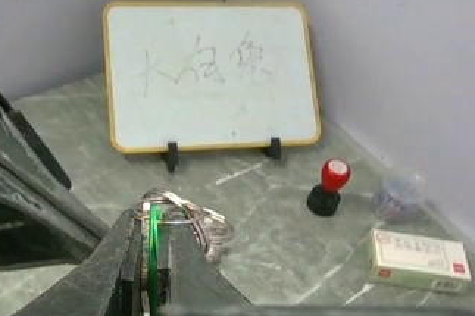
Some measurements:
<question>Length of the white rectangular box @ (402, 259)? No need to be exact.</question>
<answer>12 cm</answer>
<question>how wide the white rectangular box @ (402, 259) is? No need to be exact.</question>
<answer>6 cm</answer>
